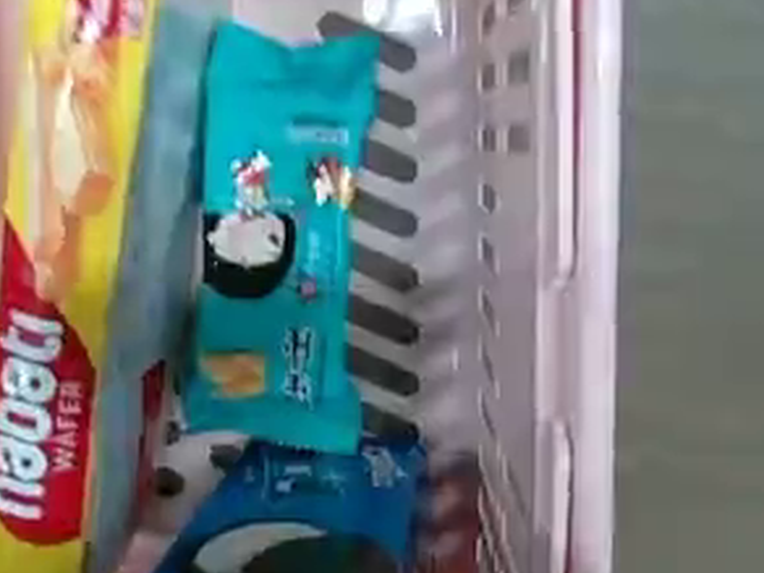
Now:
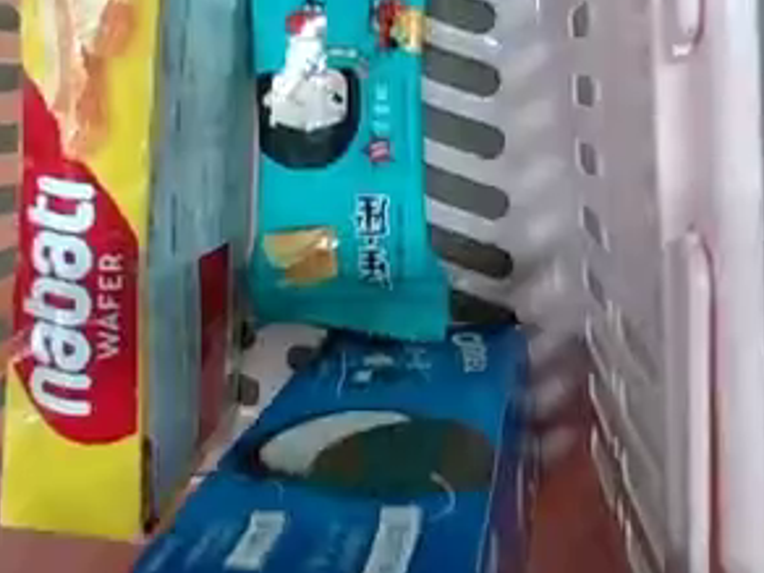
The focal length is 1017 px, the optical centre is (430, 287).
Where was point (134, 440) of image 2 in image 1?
[78, 542]
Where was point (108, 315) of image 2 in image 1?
[65, 433]
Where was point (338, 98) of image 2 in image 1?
[275, 240]
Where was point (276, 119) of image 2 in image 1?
[219, 254]
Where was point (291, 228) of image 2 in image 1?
[226, 350]
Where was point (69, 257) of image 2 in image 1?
[34, 383]
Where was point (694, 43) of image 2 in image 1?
[567, 279]
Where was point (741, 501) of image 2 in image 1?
out of view
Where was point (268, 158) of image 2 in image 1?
[209, 287]
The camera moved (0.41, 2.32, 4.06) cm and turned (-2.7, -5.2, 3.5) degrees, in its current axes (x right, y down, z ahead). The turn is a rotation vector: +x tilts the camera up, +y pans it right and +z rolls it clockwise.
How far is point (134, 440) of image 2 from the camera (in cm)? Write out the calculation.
Same point in image 1: (78, 542)
Lens distortion: small
Without the rotation = (78, 542) rotated by (2.7, 5.2, -3.5) degrees = (196, 503)
Shift in y = 503 - 440 = 63 px
Pixels from centre = 503 - 287 = 216 px
Depth = (focal length * move down - pixels from centre * move ahead) / shift = (1017 * 2.32 - 216 * 4.06) / 63 = (2359.44 - 876.96) / 63 = 1482.48 / 63 = 23.5 cm
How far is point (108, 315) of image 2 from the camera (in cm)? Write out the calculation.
Same point in image 1: (65, 433)
Lens distortion: small
Without the rotation = (65, 433) rotated by (2.7, 5.2, -3.5) degrees = (176, 400)
Shift in y = 400 - 315 = 85 px
Pixels from centre = 400 - 287 = 113 px
Depth = (focal length * move down - pixels from centre * move ahead) / shift = (1017 * 2.32 - 113 * 4.06) / 85 = (2359.44 - 458.78) / 85 = 1900.66 / 85 = 22.4 cm
